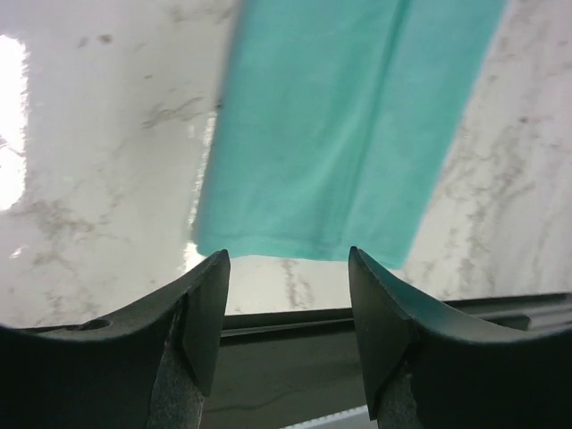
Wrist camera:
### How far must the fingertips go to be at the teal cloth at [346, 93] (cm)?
17.0 cm

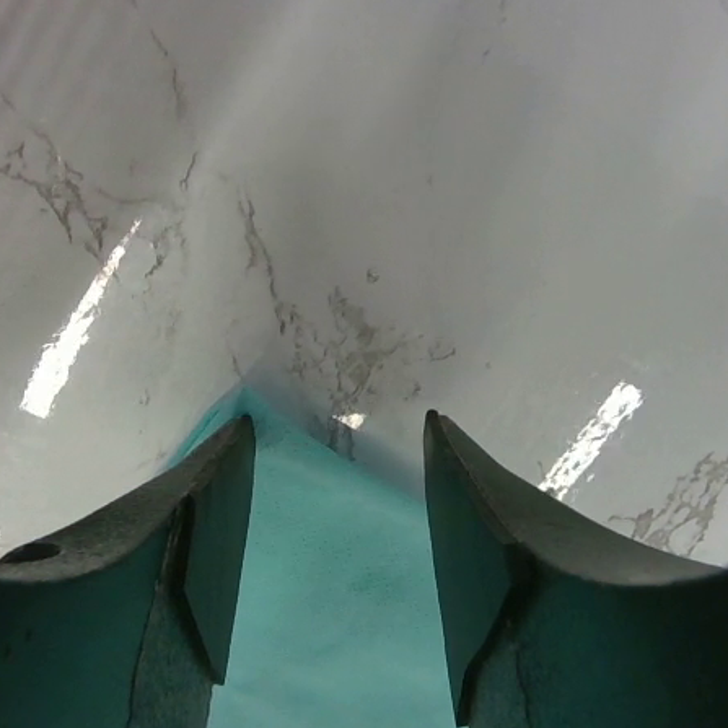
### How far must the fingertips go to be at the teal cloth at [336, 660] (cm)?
8.3 cm

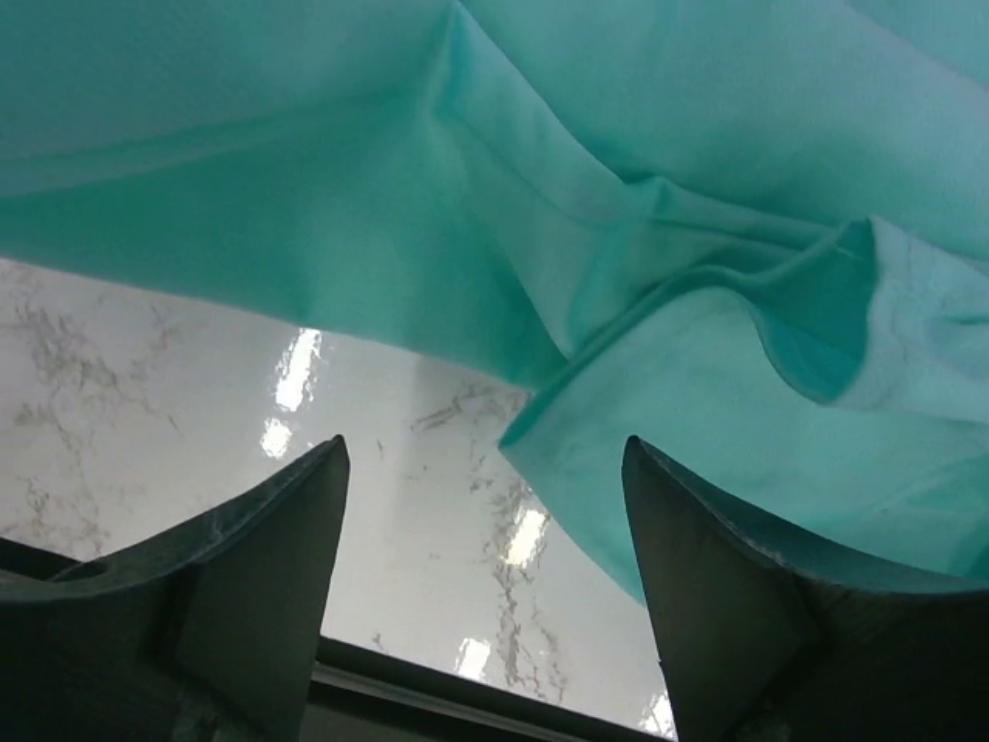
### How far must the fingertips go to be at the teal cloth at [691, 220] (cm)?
8.9 cm

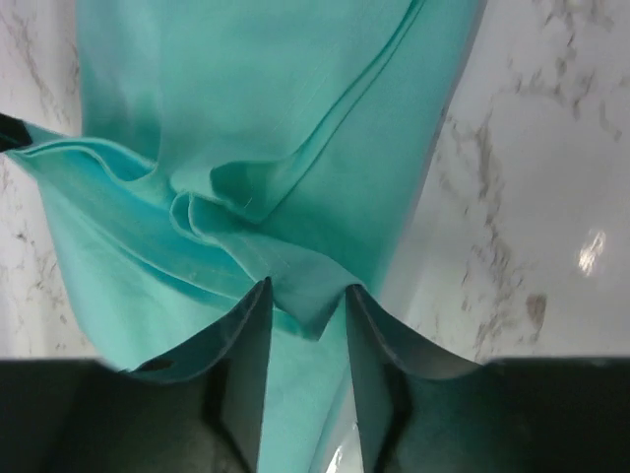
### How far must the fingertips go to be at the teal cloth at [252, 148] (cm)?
7.6 cm

